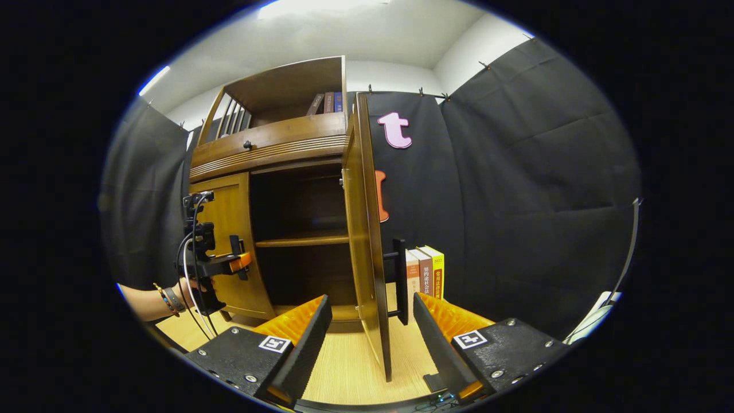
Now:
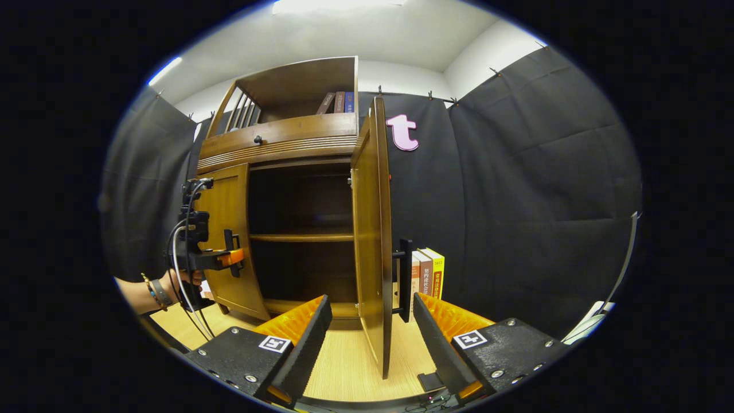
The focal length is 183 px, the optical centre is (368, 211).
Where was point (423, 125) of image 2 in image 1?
[415, 122]
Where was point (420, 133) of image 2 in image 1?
[412, 130]
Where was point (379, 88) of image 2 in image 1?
[370, 87]
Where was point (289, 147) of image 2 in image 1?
[280, 150]
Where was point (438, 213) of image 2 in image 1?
[435, 209]
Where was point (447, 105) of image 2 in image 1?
[439, 101]
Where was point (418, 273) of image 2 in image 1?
[418, 272]
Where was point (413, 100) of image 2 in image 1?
[404, 98]
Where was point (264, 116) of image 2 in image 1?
[255, 121]
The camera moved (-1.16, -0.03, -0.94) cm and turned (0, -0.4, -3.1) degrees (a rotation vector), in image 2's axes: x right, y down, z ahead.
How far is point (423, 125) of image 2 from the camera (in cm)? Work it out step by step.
Same point in image 1: (415, 122)
Lens distortion: too large to triangulate
Estimated depth ≈ 107.7 cm
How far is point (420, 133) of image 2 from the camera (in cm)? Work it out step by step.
Same point in image 1: (412, 130)
Lens distortion: too large to triangulate
Estimated depth ≈ 107.0 cm
